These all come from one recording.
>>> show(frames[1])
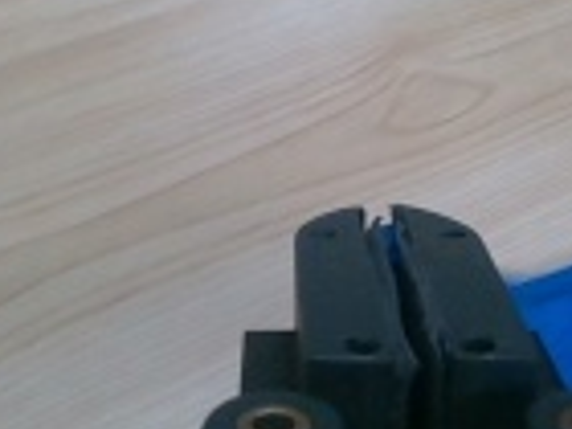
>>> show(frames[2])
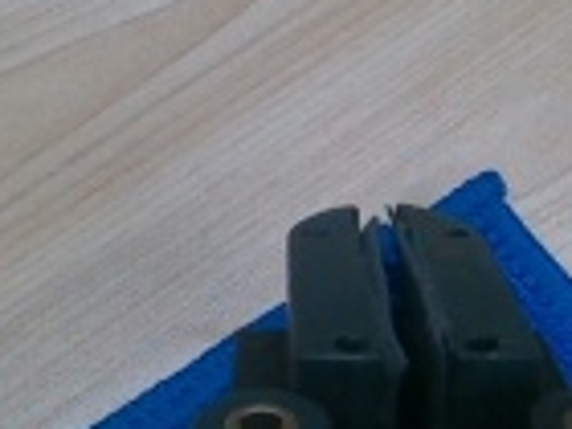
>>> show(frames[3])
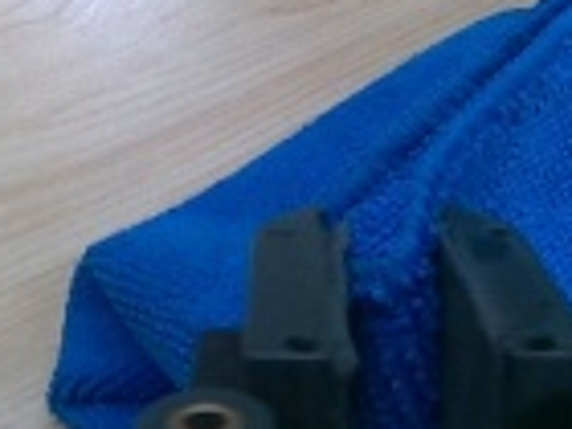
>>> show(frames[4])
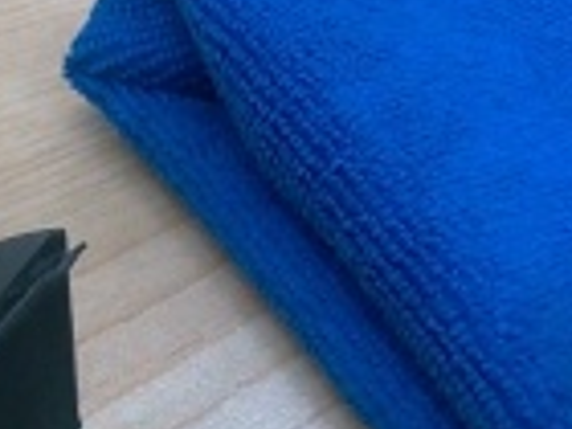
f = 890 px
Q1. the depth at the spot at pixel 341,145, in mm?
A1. 122 mm

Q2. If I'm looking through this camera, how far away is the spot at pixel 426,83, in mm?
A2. 132 mm

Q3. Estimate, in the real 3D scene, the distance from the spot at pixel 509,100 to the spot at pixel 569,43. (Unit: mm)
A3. 20 mm

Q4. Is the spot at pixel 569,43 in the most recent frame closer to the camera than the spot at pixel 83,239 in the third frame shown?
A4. yes

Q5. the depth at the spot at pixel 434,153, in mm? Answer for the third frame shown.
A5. 107 mm

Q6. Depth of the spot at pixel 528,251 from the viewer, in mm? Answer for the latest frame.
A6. 120 mm

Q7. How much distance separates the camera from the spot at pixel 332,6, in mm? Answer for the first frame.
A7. 222 mm

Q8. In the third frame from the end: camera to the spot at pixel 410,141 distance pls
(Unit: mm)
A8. 155 mm

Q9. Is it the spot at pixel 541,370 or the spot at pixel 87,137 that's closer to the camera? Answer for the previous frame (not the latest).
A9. the spot at pixel 541,370

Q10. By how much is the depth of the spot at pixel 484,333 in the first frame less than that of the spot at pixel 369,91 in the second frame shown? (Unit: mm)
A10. 77 mm

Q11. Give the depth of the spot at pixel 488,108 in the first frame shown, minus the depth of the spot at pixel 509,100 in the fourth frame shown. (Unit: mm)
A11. 77 mm

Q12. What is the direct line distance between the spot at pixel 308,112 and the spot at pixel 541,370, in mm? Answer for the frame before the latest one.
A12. 180 mm

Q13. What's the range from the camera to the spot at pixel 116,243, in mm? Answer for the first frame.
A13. 178 mm

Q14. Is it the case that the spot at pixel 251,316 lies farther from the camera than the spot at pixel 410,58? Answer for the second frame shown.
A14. no

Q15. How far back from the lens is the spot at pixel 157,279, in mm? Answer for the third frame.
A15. 151 mm

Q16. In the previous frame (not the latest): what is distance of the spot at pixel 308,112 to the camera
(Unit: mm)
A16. 243 mm

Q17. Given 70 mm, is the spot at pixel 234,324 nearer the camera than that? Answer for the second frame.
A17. no

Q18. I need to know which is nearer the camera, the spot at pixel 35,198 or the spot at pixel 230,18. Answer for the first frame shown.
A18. the spot at pixel 35,198

